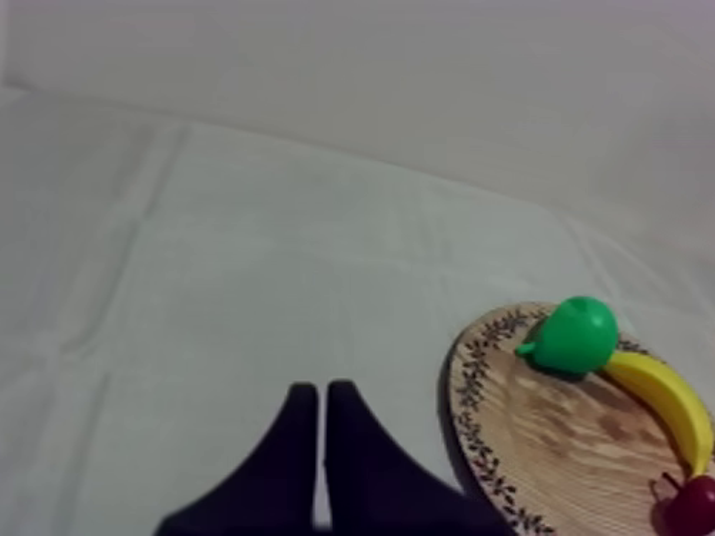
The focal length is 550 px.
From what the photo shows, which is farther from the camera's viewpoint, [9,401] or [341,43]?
[341,43]

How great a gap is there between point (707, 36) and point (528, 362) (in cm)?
60.0

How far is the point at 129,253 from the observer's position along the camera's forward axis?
41.7 centimetres

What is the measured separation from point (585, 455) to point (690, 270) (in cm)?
56.5

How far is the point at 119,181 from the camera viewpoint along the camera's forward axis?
1.614 feet

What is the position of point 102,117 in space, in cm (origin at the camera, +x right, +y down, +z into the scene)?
(-29.8, -17.9, 58.4)

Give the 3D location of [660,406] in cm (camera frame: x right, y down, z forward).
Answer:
(28.4, 12.7, 44.7)

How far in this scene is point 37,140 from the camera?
0.508 metres

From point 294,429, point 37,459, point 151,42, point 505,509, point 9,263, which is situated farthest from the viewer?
point 151,42

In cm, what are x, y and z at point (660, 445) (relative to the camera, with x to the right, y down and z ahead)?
(27.2, 15.5, 41.9)

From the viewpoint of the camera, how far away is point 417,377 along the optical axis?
0.411 metres

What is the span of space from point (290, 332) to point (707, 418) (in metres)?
0.388

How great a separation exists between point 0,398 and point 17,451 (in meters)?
0.040

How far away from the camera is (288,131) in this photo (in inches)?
26.51

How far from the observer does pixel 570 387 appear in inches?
17.67

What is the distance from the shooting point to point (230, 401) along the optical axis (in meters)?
0.335

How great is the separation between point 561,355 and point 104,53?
605 millimetres

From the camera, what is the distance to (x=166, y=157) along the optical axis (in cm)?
55.2

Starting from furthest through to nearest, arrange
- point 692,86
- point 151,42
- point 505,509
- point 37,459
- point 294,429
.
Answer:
point 692,86 > point 151,42 > point 505,509 > point 37,459 > point 294,429

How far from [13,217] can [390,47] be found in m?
0.462

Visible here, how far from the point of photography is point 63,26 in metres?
0.561

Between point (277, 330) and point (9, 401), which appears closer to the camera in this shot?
point (9, 401)

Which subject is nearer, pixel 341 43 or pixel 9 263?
pixel 9 263
